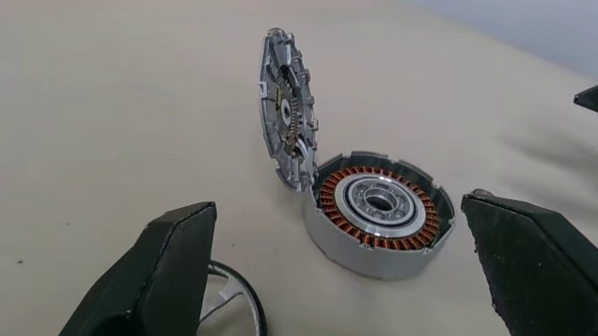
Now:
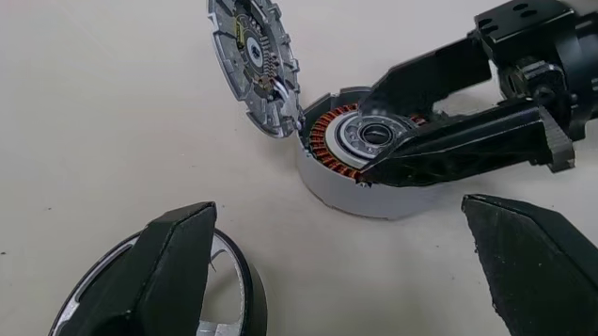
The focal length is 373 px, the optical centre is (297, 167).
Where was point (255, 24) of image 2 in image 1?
[289, 86]
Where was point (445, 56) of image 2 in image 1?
moved
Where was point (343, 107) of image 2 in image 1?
[352, 168]
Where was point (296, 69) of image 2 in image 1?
[315, 128]
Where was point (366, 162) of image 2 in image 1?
[369, 224]
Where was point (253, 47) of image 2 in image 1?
[285, 108]
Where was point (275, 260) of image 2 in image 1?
[279, 305]
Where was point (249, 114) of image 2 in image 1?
[278, 170]
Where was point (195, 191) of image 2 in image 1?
hidden
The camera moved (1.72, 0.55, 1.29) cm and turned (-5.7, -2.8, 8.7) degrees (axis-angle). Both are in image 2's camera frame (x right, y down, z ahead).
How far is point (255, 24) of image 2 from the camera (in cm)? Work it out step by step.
Same point in image 1: (289, 86)
Lens distortion: small
Without the rotation = (289, 86) rotated by (5.7, 2.8, -8.7) degrees = (292, 47)
Shift in x = 292 − 255 = 37 px
Pixels from centre = 292 − 297 = -5 px
Depth = (focal length × move right − pixels from centre × move ahead) / shift = (373 × 1.72 − (-5) × 1.29) / 37 = (641.56 − (-6.45)) / 37 = 648.01 / 37 = 17.5 cm
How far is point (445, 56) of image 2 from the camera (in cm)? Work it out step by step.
Same point in image 1: it moved, so can't triangulate
Depth by eye ≈ 18.0 cm
